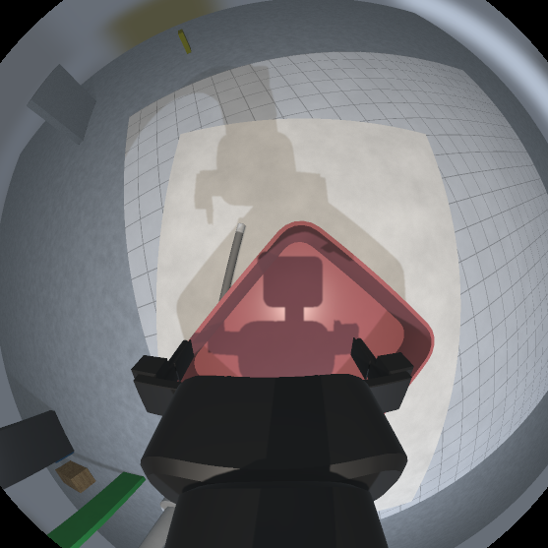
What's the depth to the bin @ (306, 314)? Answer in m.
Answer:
I'd estimate 0.23 m.
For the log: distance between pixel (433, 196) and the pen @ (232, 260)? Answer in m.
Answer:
Looks like 0.29 m.
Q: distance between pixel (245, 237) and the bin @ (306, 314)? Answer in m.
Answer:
Close to 0.11 m.
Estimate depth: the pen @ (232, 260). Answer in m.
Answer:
The camera is 0.24 m from the pen @ (232, 260).
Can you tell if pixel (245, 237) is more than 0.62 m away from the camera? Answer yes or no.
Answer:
no
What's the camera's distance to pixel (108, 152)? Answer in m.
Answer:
The depth is 1.13 m.
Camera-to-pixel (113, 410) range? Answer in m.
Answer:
Its depth is about 0.91 m.
